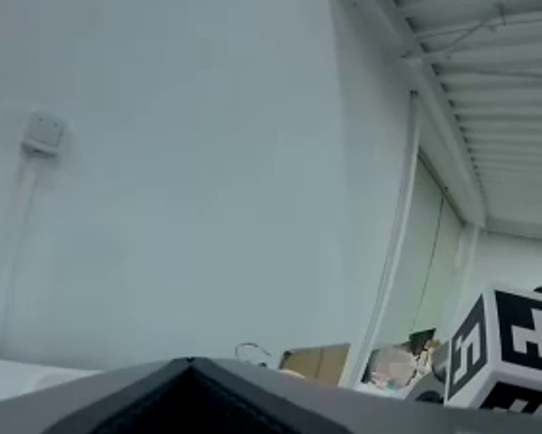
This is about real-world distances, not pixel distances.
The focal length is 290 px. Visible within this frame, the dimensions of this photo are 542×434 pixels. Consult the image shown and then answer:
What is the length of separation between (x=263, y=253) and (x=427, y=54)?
1.91 metres

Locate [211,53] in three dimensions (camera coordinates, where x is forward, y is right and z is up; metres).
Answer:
(0.823, -0.165, 0.511)

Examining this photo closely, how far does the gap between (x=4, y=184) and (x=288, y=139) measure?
3.020 feet

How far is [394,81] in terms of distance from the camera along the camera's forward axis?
6.063ft

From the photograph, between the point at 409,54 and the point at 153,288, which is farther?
the point at 409,54

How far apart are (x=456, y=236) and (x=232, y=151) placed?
16.778 feet

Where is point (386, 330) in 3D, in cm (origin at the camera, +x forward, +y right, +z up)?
(285.2, 119.1, -111.8)

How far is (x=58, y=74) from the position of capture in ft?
1.73

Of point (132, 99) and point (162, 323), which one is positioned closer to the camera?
point (132, 99)

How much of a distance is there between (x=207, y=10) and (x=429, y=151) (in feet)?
9.38

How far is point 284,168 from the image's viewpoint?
108.8cm

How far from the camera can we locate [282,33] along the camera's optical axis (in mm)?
1037

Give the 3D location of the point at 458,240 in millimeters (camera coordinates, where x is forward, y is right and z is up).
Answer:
(4981, 3313, -388)

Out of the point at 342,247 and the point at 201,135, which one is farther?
the point at 342,247

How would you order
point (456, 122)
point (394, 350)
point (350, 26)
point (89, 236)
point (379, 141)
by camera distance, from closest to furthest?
1. point (89, 236)
2. point (350, 26)
3. point (379, 141)
4. point (456, 122)
5. point (394, 350)

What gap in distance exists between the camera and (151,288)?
2.475 ft

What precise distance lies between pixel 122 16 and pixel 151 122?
12.13 inches

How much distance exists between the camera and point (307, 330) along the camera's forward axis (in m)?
1.33

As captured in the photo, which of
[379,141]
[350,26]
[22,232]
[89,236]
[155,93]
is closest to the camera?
[22,232]

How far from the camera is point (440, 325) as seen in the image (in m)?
4.99

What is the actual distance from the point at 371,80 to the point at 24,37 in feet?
5.30

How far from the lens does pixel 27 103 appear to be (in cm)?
48.7

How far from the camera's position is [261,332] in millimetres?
1101
